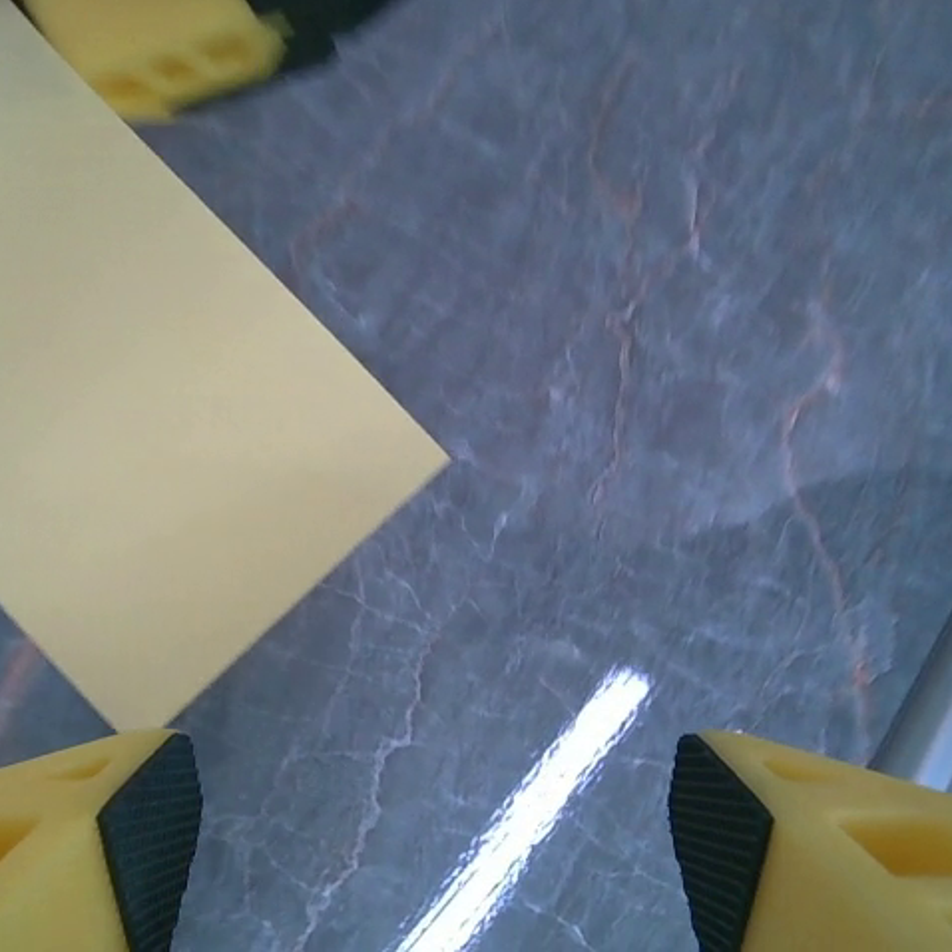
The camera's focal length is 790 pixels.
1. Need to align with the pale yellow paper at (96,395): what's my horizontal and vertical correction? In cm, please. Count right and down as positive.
(-8.3, -0.7)
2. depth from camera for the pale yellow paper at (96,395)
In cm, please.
19.0
